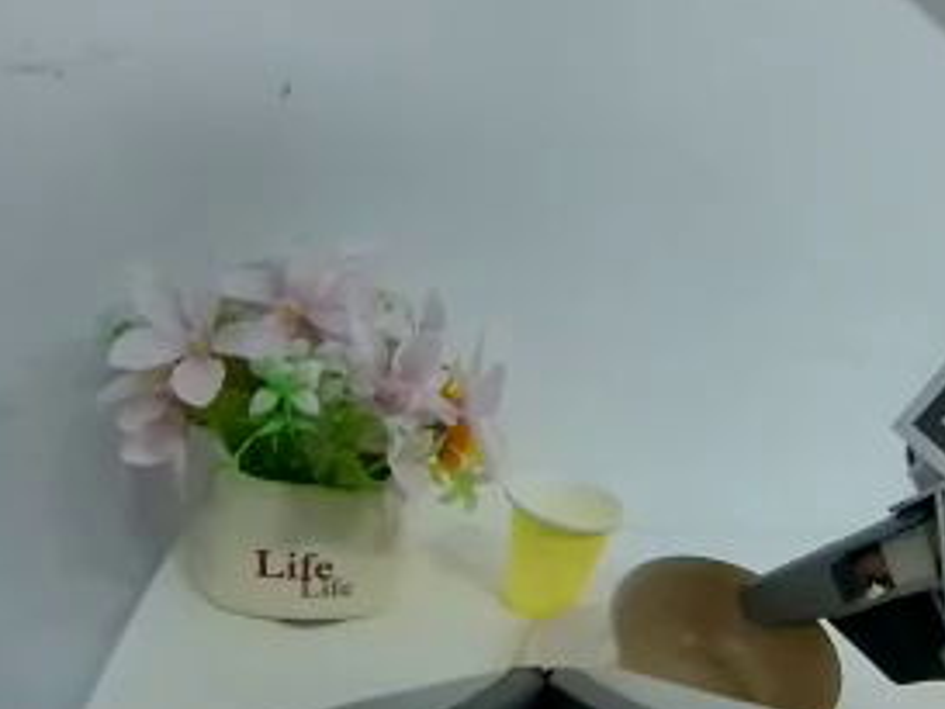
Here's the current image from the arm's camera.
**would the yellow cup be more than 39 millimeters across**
Yes

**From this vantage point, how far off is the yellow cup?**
293 millimeters

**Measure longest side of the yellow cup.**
81 millimeters

